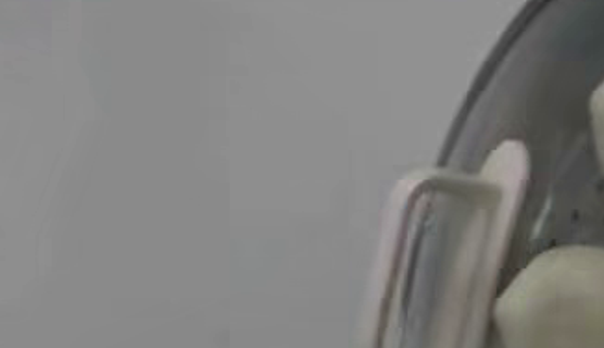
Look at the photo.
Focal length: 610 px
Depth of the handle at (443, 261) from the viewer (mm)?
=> Looks like 368 millimetres.
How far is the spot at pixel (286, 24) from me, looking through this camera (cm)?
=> Roughly 56 centimetres from the viewpoint.
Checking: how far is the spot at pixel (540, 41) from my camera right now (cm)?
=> 33 centimetres, roughly.
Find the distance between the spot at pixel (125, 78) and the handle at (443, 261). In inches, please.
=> Around 13 inches, point to point.
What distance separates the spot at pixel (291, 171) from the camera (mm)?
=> 556 millimetres or so.
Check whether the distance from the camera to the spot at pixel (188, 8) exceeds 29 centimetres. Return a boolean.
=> True
